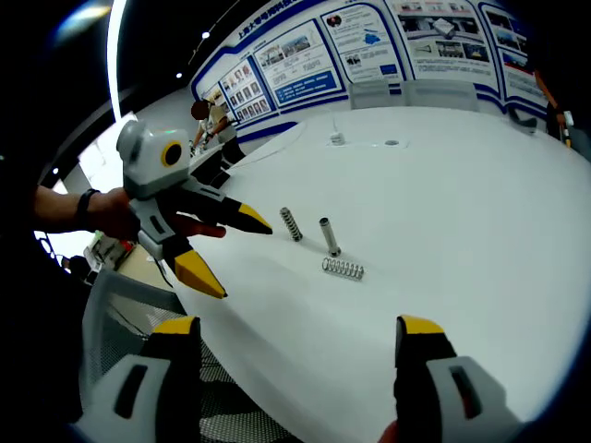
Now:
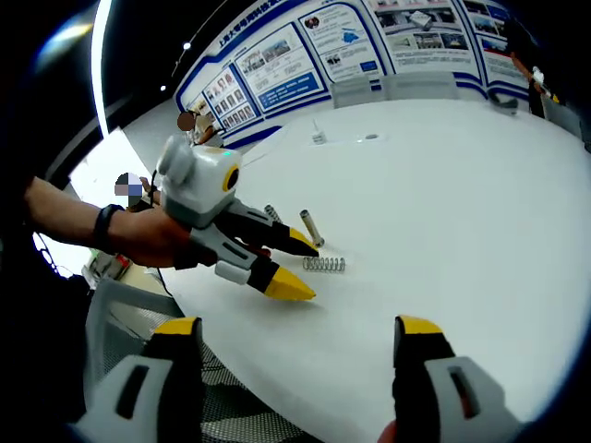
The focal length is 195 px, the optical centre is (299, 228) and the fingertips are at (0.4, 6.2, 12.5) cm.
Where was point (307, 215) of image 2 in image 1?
[328, 224]
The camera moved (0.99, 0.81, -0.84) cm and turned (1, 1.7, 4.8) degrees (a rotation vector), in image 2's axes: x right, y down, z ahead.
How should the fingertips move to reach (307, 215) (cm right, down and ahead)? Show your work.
Match in image 1: (328, 224)
Lens distortion: too large to triangulate
Depth ≈ 23.8 cm
Right of the camera = (x − centre x) × depth ÷ focal length = (307 − 299) × 23.8 ÷ 195 = 1.0 cm
Down from the camera = (y − centre y) × depth ÷ focal length = (215 − 228) × 23.8 ÷ 195 = -1.6 cm
Offset = (right, down, depth) − fingertips = (1.0, -1.6, 23.8) − (0.4, 6.2, 12.5) = (0.6, -7.8, 11.3) cm
Between the fingers? no
